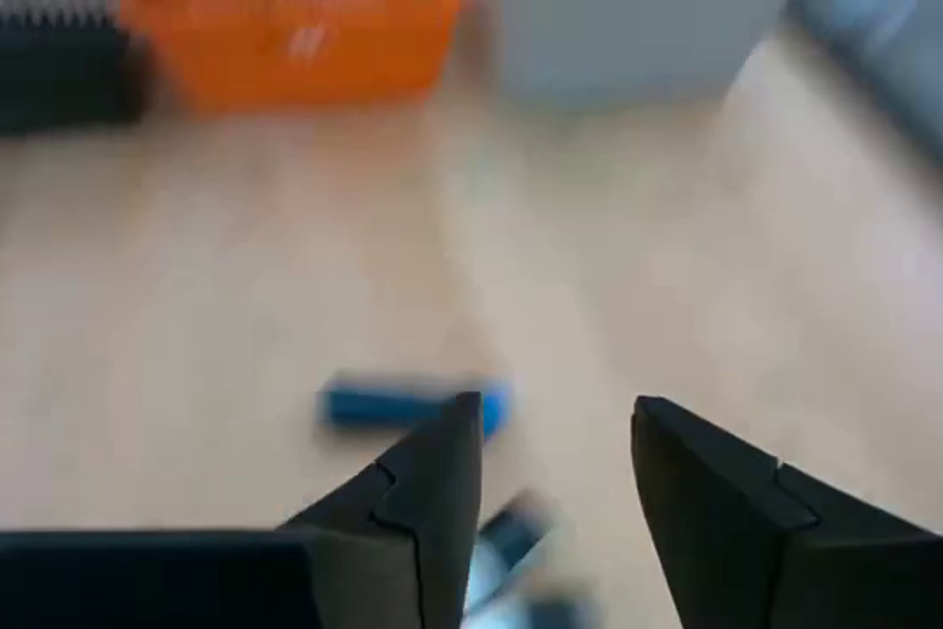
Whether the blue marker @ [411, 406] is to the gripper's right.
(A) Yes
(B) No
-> (B) No
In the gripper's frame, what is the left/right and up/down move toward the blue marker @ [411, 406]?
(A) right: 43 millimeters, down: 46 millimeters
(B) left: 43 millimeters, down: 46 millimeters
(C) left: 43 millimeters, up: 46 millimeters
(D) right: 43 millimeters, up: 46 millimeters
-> (B) left: 43 millimeters, down: 46 millimeters
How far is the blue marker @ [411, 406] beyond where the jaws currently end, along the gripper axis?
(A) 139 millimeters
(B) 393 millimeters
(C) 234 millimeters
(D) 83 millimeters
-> (D) 83 millimeters
